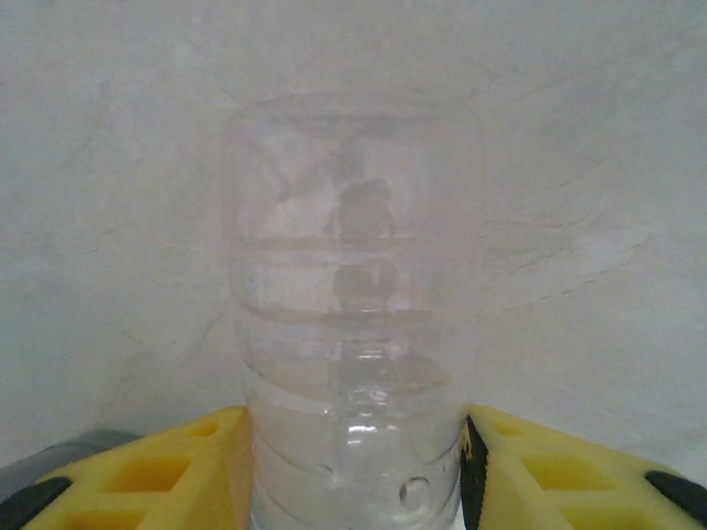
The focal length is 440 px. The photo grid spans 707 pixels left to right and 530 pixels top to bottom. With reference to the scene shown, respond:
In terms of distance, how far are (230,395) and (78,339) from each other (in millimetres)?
113

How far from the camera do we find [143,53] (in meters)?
0.22

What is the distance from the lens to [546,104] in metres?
0.15

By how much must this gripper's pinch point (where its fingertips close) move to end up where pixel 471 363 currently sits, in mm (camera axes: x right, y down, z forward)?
(46, 2, 74)

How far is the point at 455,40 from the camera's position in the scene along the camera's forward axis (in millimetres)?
162

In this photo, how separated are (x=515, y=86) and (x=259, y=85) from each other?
0.11 m

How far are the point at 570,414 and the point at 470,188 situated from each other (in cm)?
9.0

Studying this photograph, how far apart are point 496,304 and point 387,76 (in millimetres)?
100

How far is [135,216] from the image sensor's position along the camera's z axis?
233 mm

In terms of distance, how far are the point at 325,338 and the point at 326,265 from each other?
0.03m

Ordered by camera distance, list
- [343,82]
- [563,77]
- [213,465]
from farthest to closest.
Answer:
1. [343,82]
2. [563,77]
3. [213,465]

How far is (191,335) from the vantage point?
22.3cm

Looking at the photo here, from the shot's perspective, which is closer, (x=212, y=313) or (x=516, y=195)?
(x=516, y=195)

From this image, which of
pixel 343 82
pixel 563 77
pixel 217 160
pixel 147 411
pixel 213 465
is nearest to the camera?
pixel 213 465

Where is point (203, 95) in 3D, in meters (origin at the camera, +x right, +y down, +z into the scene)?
(-0.070, -0.083, 0.209)

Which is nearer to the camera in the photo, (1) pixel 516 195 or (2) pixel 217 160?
(1) pixel 516 195

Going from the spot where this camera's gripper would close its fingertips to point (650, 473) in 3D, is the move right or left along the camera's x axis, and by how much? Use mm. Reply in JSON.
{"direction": "right", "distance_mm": 43}

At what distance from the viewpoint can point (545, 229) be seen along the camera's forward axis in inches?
6.12

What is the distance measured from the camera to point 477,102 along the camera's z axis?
16.1cm

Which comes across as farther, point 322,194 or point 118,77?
point 118,77

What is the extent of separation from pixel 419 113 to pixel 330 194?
0.05 metres

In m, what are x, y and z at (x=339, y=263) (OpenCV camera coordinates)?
(-0.003, -0.001, 0.168)

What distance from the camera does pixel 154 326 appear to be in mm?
234

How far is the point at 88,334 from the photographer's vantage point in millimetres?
255

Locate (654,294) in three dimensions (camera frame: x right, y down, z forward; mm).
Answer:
(102, 9, 144)

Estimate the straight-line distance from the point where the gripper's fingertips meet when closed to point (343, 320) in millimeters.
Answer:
75

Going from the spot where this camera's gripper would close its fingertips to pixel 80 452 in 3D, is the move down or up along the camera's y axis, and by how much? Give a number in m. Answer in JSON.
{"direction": "down", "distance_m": 0.070}
